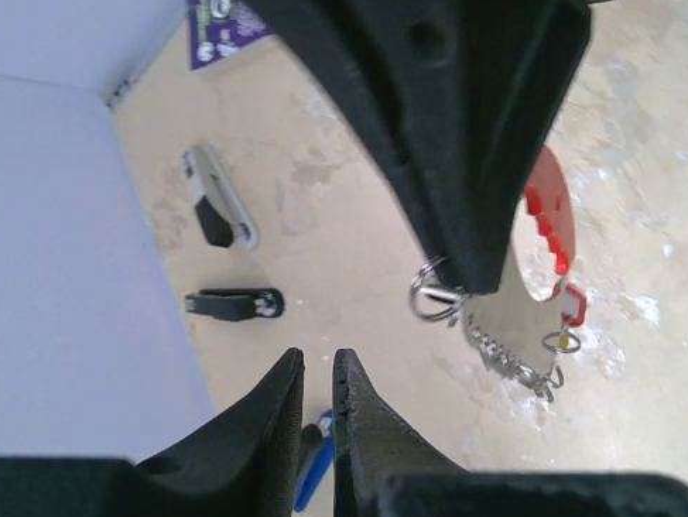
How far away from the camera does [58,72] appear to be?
0.81 meters

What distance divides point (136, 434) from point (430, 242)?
643 mm

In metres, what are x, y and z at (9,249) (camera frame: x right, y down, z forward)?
(-0.412, -0.011, 0.676)

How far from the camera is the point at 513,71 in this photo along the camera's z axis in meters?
0.14

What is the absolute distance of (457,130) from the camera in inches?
4.70

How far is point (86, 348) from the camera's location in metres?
0.69

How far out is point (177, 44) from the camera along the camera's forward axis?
0.75 metres

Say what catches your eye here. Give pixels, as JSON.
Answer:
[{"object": "small red tag", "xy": [572, 300]}, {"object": "chain", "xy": [506, 352]}, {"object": "keyring", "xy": [435, 297]}]

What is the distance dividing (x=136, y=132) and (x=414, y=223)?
2.537ft

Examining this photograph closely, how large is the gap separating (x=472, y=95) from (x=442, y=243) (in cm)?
4.1

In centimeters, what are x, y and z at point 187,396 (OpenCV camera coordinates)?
(-21.6, 19.0, 75.4)

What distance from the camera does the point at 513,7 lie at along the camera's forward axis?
129mm

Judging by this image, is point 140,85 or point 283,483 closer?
point 283,483

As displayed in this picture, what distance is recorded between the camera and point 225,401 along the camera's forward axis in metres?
0.75

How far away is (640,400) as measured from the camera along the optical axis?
0.43 metres

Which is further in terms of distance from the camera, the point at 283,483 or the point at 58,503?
the point at 283,483

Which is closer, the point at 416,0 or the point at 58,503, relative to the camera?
the point at 58,503

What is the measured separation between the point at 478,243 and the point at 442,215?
0.042ft
